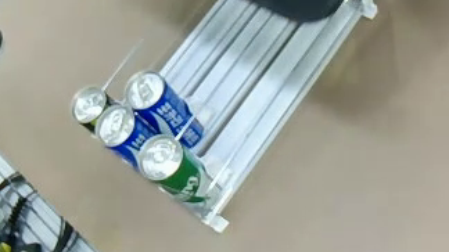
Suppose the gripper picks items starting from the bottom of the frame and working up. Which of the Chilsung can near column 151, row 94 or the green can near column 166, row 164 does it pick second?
the Chilsung can

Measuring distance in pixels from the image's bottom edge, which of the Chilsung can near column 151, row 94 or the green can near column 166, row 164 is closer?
the green can

